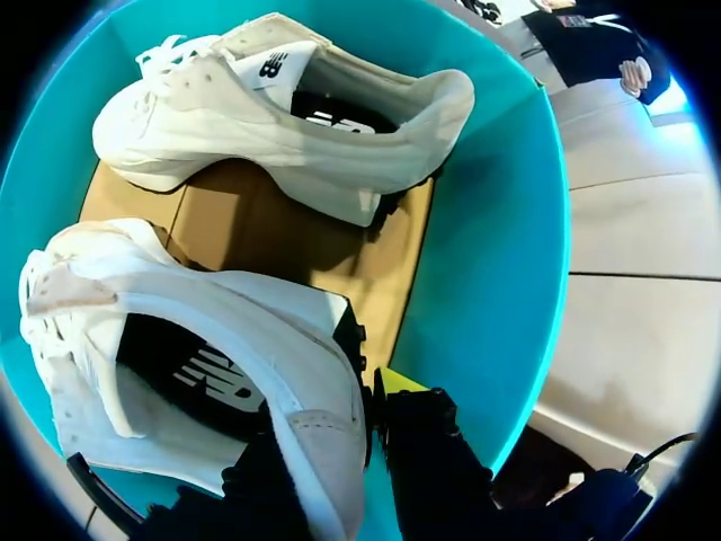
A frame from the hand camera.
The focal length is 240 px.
In terms of distance to the camera, between the spot at pixel (527, 268) and the spot at pixel (328, 82) the larger belongs to the spot at pixel (328, 82).
Out of the spot at pixel (350, 140) and the spot at pixel (433, 336), the one further from the camera is the spot at pixel (433, 336).
Relative to the camera, the spot at pixel (473, 167) sits at a depth of 16 centimetres.
The camera's distance to the spot at pixel (519, 108) comes out to 11 centimetres.
The straight-line distance between the spot at pixel (519, 108) and the spot at pixel (433, 336) is 18 centimetres.
As far as I can tell, the spot at pixel (384, 194) is 15 centimetres from the camera.
The distance separating the spot at pixel (527, 268) and the spot at pixel (473, 167) is roughly 10 centimetres.
